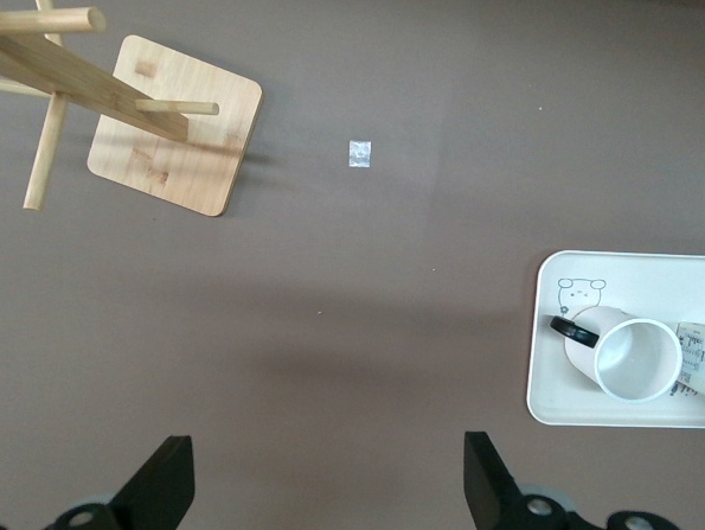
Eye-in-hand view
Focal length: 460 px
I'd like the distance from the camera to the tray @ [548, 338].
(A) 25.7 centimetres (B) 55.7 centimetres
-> (B) 55.7 centimetres
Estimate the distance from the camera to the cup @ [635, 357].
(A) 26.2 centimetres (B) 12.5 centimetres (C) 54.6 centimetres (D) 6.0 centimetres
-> (C) 54.6 centimetres
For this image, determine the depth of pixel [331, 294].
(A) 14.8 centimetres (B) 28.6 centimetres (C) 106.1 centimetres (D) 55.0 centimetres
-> (D) 55.0 centimetres
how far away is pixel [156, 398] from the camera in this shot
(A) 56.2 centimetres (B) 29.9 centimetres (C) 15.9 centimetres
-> (A) 56.2 centimetres
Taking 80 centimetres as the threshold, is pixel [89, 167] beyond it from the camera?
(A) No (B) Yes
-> (A) No
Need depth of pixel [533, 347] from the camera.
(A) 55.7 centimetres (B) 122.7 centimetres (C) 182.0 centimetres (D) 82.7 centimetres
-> (A) 55.7 centimetres
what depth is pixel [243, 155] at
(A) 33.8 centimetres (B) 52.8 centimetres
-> (B) 52.8 centimetres
